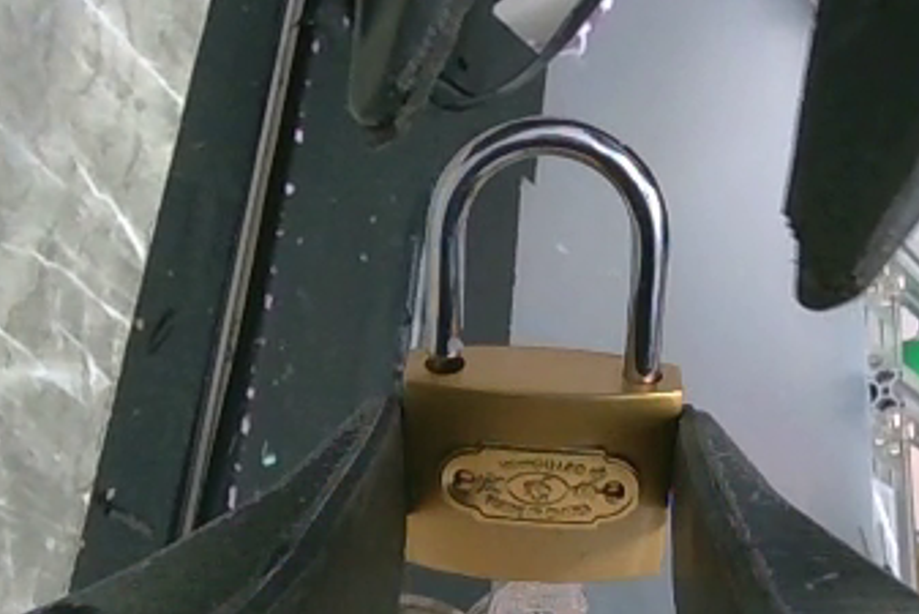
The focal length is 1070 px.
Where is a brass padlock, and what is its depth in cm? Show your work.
Pixel: (535, 446)
Opposite edges: (413, 350), (658, 350)
Apparent size = 658 − 413 = 245 px
Actual size ≈ 3.3 cm
Depth = focal length × actual size ÷ apparent size = 1070 × 3.3 ÷ 245 = 14.4 cm
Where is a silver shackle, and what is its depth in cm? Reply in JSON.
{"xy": [519, 140], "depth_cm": 13.0}
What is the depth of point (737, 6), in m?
0.702
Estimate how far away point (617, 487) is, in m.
0.142
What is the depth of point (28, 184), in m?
0.287
